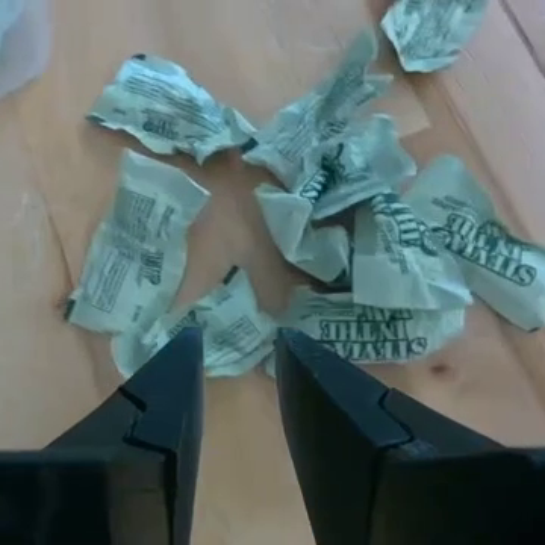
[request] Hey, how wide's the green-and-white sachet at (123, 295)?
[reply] About 3.1 cm.
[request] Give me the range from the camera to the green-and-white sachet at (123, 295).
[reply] About 15.4 cm.
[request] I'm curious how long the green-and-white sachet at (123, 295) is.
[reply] About 5.4 cm.
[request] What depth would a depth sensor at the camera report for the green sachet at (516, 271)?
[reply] About 14.7 cm.
